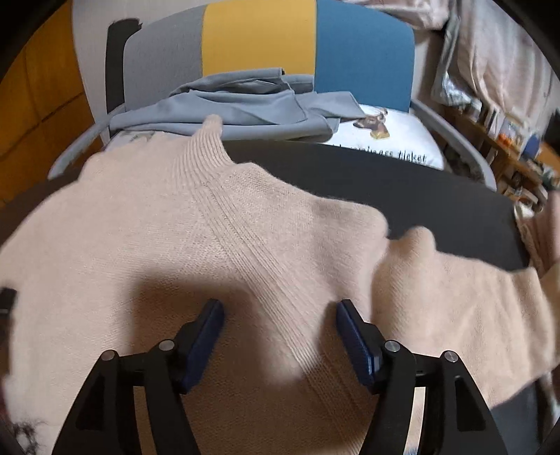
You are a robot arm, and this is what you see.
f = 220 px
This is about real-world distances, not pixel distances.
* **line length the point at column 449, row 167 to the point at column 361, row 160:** 47.3 cm
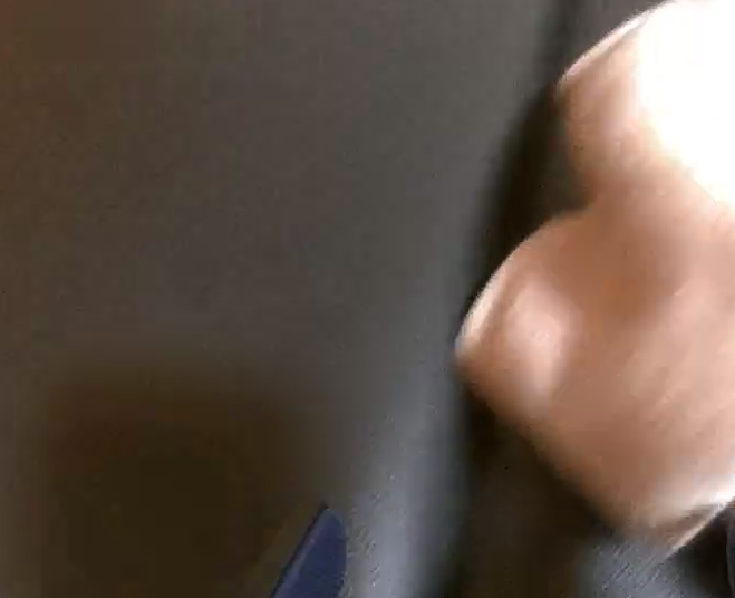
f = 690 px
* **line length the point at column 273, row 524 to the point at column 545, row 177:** 14.0 cm
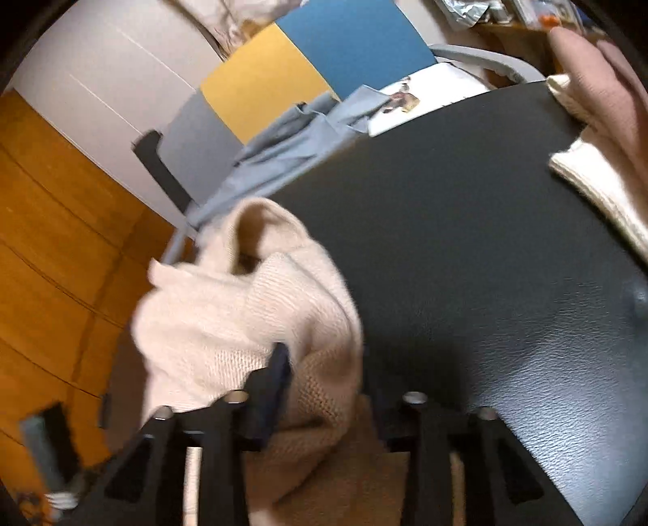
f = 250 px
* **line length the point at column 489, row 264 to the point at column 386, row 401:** 12.3 cm
